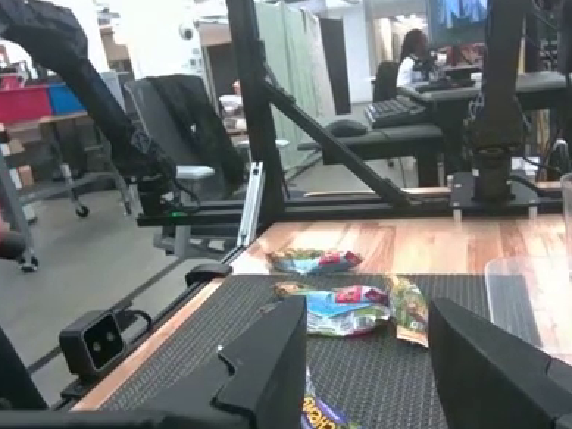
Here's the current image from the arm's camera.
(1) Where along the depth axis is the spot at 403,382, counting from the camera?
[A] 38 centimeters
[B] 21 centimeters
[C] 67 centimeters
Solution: A
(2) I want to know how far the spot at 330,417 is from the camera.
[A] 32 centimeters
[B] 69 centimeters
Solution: A
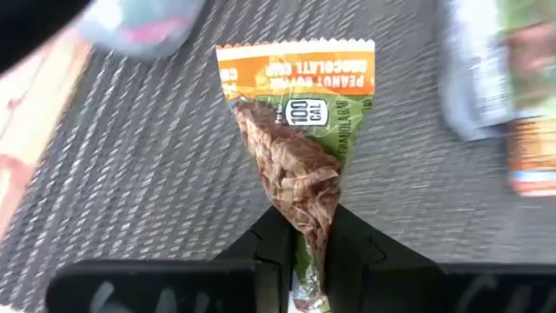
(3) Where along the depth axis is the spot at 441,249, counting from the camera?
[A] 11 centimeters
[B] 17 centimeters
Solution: B
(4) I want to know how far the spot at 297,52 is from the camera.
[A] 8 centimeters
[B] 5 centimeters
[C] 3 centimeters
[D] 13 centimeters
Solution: A
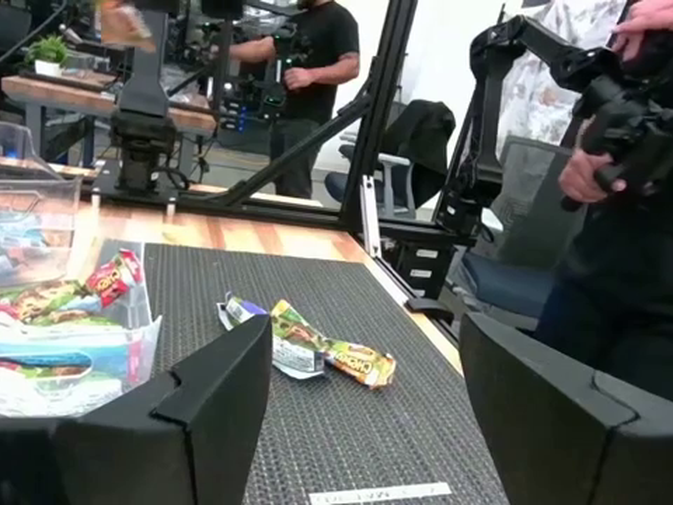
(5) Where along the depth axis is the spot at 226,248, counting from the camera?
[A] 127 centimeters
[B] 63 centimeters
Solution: B
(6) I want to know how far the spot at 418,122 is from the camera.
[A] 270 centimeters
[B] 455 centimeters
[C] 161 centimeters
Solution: A
